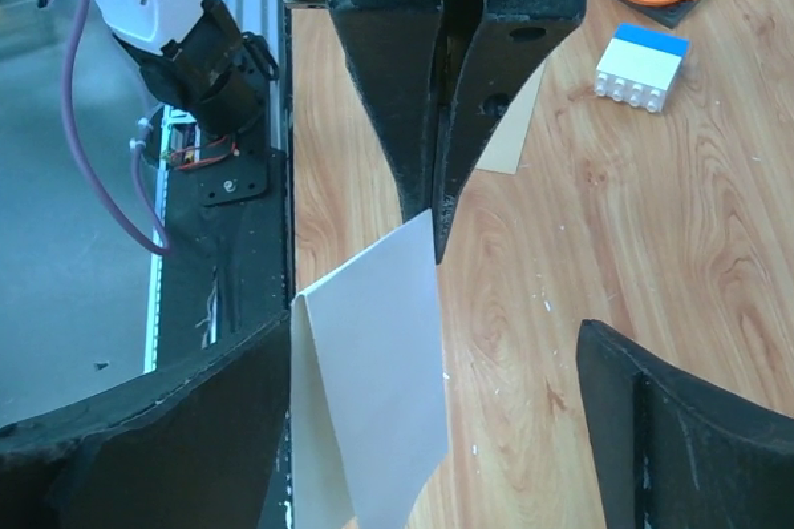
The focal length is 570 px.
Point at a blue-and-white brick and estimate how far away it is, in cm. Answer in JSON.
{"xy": [640, 61], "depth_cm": 49.6}
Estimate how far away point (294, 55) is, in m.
0.605
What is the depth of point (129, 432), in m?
0.076
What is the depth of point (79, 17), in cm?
41.5
